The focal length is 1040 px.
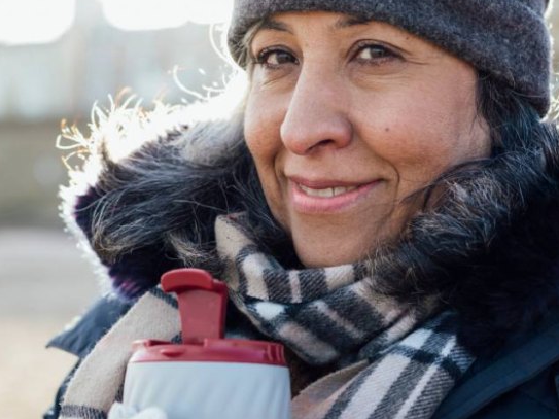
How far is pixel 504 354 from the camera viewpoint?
155 centimetres

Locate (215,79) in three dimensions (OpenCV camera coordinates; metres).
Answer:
(-0.14, -0.29, 2.37)

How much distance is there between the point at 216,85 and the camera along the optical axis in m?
2.34

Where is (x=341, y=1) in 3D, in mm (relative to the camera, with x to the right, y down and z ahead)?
(98, -330, 1648)

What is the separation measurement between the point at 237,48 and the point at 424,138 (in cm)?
46

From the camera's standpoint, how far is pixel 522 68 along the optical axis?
1.80 metres

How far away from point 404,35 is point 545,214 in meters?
0.37

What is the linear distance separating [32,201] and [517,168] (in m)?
42.7

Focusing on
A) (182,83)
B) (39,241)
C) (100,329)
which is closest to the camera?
(100,329)

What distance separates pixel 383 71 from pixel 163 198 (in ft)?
1.69

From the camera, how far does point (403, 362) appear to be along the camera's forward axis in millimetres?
1564

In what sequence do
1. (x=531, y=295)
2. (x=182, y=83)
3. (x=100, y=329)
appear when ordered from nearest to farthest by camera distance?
(x=531, y=295), (x=100, y=329), (x=182, y=83)

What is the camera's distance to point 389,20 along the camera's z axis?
1657mm

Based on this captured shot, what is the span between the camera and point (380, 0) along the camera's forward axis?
165cm

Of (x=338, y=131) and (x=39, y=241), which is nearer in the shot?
(x=338, y=131)

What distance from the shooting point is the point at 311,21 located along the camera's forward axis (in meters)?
1.71

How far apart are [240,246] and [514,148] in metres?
0.51

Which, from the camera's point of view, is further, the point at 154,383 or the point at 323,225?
the point at 323,225

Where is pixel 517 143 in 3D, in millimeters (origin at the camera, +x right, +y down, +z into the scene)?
(416, -116, 1795)

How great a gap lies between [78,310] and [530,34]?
14.5 m

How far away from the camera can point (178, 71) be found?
8.42ft

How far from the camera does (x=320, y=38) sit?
1.70m

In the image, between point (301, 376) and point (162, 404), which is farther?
point (301, 376)
